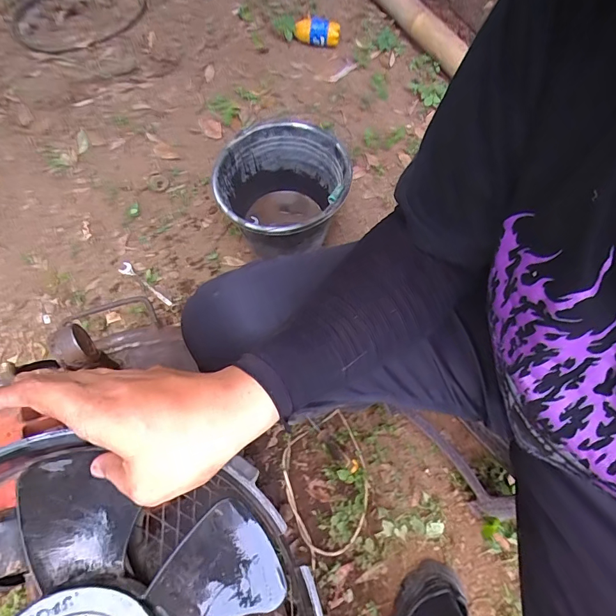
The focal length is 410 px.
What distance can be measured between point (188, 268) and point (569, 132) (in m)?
0.84

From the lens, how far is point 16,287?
2.983ft

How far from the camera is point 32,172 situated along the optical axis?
1.00 m

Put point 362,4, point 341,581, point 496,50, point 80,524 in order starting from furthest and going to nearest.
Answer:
point 362,4, point 341,581, point 80,524, point 496,50

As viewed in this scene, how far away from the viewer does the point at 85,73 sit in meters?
1.09

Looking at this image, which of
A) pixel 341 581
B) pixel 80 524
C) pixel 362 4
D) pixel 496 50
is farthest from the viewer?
pixel 362 4

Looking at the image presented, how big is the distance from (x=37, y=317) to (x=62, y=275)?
0.354 feet

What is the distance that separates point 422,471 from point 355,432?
147 mm

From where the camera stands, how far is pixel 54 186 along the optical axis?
1.00 metres

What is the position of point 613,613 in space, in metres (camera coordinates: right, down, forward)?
(0.256, 0.256, 0.344)

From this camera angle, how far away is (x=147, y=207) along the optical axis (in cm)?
98.9

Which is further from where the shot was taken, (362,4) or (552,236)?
(362,4)

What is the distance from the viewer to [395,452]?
0.81 meters

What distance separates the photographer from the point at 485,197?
0.951 ft

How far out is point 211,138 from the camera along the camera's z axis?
1.04 metres

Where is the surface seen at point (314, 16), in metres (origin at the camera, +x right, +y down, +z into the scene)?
(0.014, -0.687, 0.969)

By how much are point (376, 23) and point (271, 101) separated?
12.67 inches

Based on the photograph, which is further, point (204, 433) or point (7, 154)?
point (7, 154)

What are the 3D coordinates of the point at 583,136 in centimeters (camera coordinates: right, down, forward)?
(14.4, -9.0, 21.5)

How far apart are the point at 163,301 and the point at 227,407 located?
2.340 ft

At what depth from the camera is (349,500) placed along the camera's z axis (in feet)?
2.53

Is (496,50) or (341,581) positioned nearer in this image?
(496,50)

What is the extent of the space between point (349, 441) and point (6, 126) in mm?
1121
